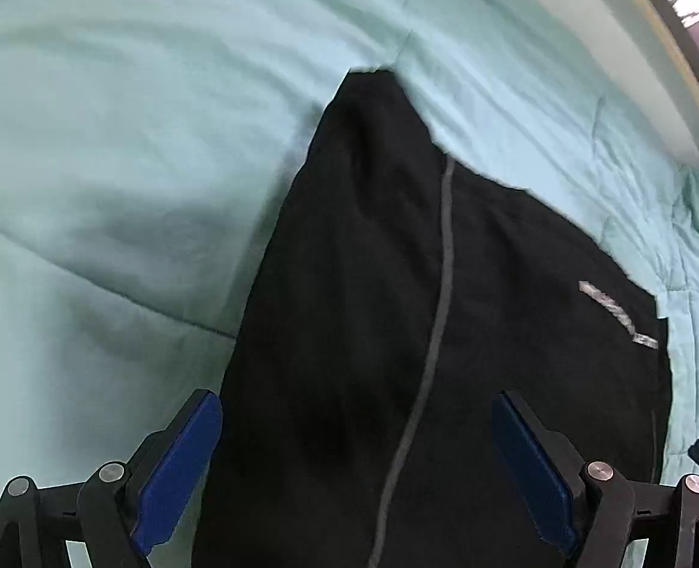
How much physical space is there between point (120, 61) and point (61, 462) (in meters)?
0.226

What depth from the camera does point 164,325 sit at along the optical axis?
161 mm

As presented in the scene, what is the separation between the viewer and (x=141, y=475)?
67 mm

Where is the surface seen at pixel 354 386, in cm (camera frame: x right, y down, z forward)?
(0.2, 4.5, 15.9)

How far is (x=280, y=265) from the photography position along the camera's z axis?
17.1 centimetres

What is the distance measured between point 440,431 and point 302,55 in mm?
257

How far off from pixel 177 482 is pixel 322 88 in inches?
9.55

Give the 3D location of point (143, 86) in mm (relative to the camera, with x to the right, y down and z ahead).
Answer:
(-124, -118, 176)

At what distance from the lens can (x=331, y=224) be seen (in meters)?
0.178

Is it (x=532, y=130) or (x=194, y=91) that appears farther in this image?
(x=532, y=130)

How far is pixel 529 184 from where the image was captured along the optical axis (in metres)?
0.338

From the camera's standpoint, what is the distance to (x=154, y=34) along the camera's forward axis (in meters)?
0.184

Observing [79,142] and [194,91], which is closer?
[79,142]

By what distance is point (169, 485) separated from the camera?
0.237ft

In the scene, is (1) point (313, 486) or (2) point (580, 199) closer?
(1) point (313, 486)

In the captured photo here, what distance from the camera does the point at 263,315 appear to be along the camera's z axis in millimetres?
163

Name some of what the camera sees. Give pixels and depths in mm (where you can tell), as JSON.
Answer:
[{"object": "black garment", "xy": [414, 373]}, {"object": "mint green bedspread", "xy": [94, 119], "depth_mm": 160}]

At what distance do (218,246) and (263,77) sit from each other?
0.394 feet
